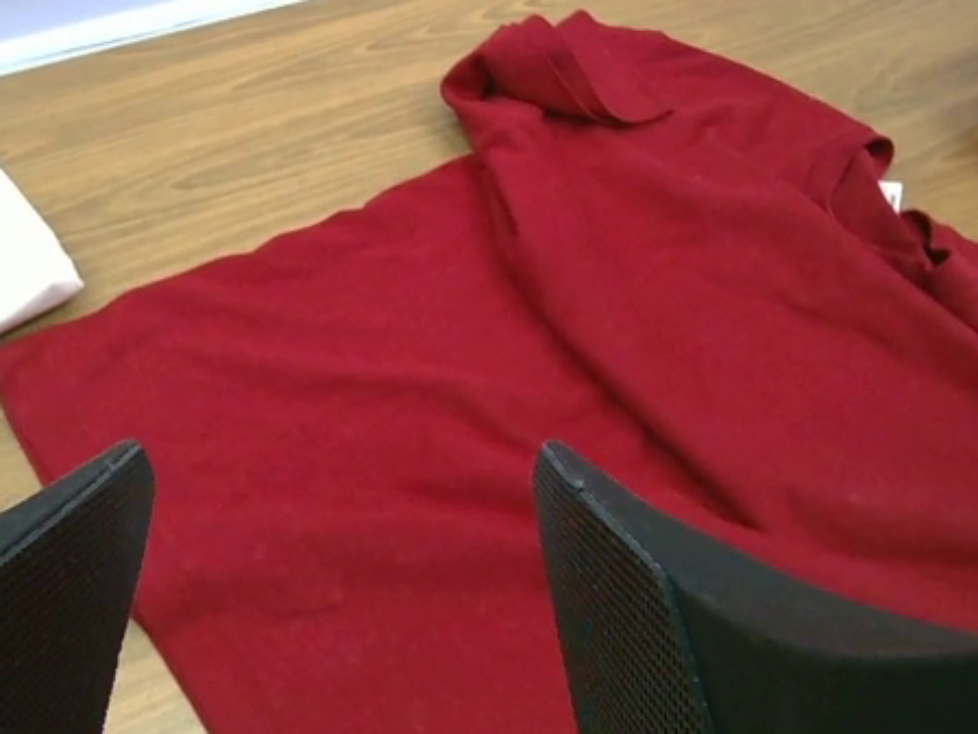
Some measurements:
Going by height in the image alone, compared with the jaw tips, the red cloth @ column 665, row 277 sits higher.
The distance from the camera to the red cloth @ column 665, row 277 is 48.5 cm.
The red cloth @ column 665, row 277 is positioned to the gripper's right.
